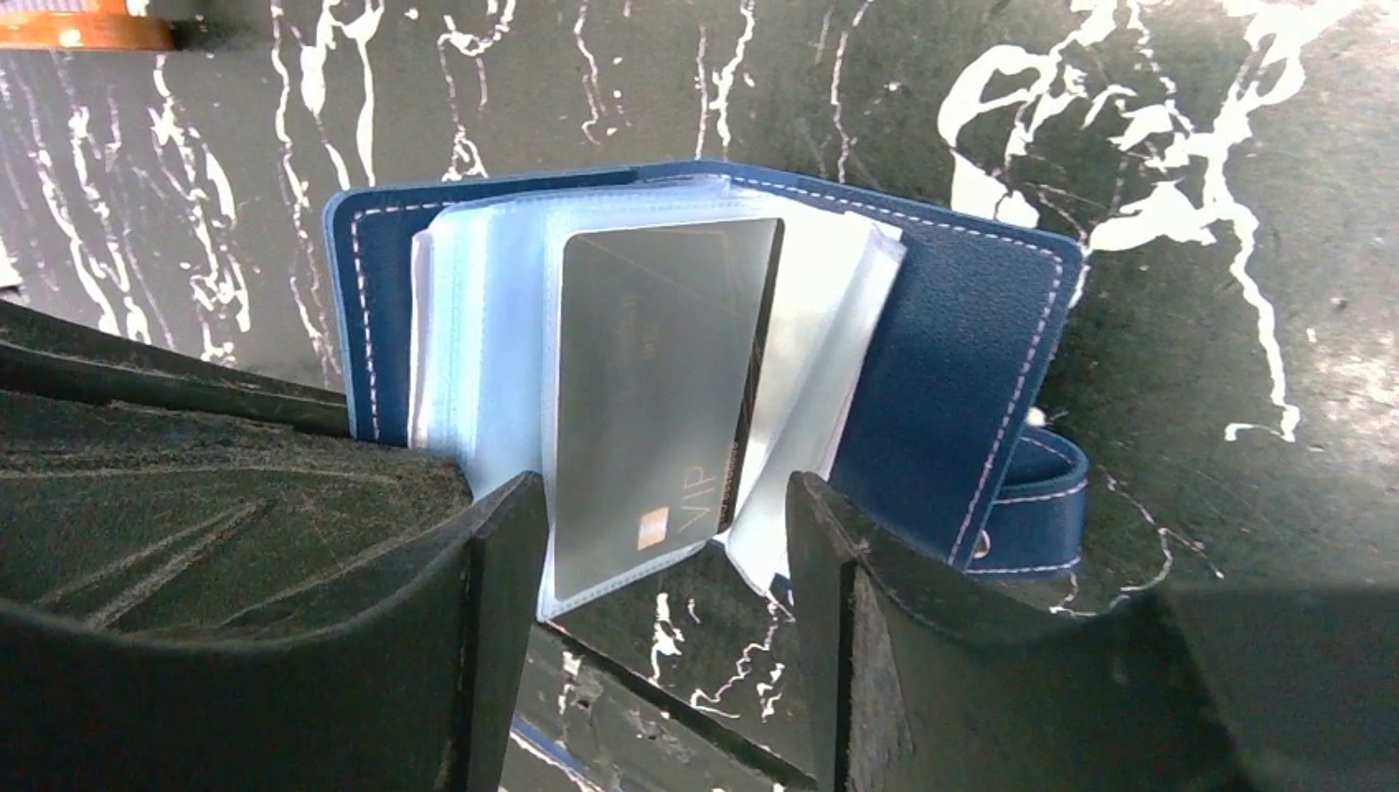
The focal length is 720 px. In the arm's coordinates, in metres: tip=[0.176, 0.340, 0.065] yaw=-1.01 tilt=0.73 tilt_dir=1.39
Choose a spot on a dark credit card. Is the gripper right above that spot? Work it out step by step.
Dark credit card: at (667, 287)
Spot straight below the gripper: (708, 454)
Offset right in the image ≈ -0.001 m
Offset up in the image ≈ 0.041 m
Image right, in the arm's axes = (cos(yaw), sin(yaw)) = (cos(-1.01), sin(-1.01)) = (0.532, -0.847)
Image up, in the arm's axes = (-sin(yaw), cos(yaw)) = (0.847, 0.532)
Move = offset right × image right + offset up × image up = -0.001 × (0.532, -0.847) + 0.041 × (0.847, 0.532) = (0.034, 0.023) m
Goal = tip + move = (0.176, 0.340) + (0.034, 0.023) = (0.210, 0.363) m
Distance to move = √(0.034² + 0.023²) = 0.041 m
Lined up (within 0.02 m)? 0.041 ≥ 0.02, so no
